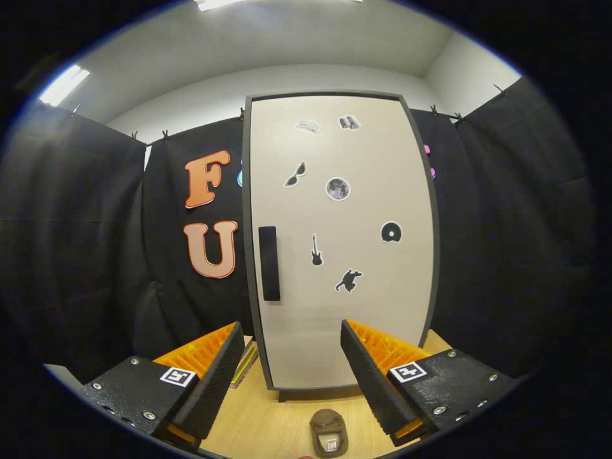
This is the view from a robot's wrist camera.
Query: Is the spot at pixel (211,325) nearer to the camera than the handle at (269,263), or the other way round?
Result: The handle at (269,263)
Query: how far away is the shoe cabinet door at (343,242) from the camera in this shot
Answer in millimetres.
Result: 357 mm
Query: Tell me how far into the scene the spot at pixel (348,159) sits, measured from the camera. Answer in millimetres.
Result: 362 mm
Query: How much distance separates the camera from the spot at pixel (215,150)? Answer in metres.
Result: 0.998 m
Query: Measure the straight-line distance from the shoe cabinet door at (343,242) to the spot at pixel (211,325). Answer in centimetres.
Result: 98.4 cm
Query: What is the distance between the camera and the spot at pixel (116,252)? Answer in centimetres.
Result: 77.5 cm
